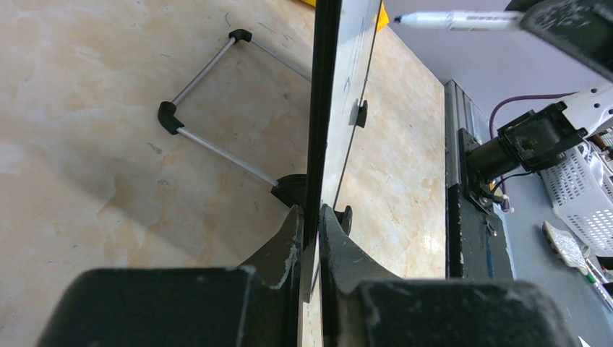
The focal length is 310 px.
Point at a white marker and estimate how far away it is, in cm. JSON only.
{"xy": [467, 21], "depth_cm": 17.6}
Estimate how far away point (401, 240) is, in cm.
33.6
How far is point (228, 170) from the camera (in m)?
0.239
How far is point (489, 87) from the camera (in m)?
0.757
